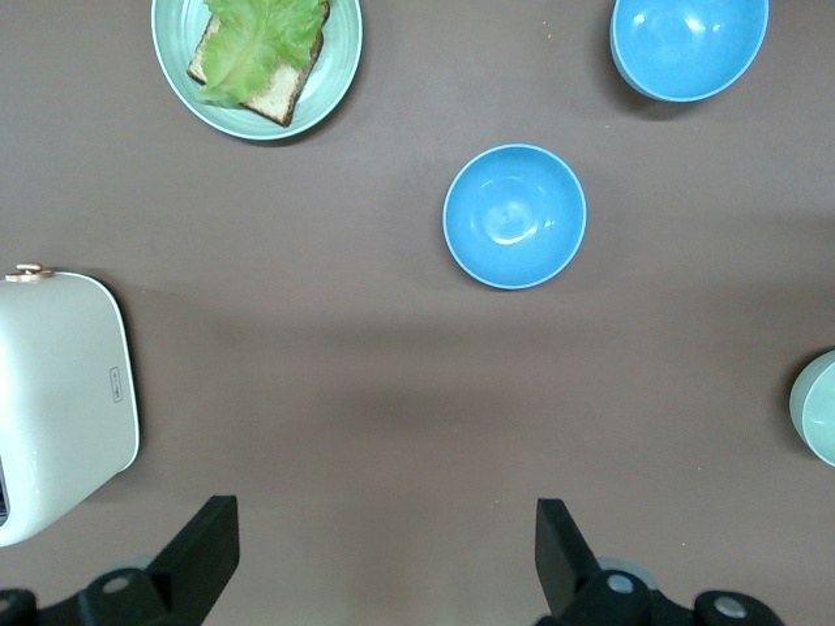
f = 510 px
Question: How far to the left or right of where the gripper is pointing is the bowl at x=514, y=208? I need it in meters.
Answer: right: 0.103 metres

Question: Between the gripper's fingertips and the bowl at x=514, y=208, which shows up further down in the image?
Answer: the gripper's fingertips

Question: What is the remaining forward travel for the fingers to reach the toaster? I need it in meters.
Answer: around 0.284 metres

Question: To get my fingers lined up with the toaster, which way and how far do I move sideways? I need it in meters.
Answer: left: 0.308 metres

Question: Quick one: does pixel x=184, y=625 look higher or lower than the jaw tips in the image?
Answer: lower

